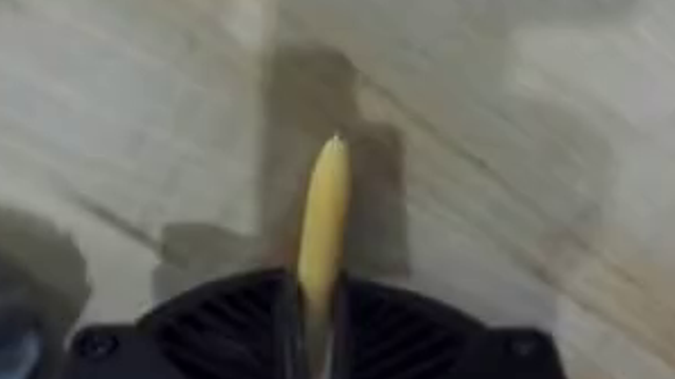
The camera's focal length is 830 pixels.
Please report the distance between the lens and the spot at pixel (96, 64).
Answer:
19.9 cm
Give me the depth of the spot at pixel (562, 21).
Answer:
20.8 cm
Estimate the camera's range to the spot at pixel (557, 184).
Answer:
21.8 cm
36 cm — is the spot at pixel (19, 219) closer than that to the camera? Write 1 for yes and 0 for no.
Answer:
1
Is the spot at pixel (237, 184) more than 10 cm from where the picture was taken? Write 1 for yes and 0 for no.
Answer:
1
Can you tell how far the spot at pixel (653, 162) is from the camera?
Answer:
22.0 cm
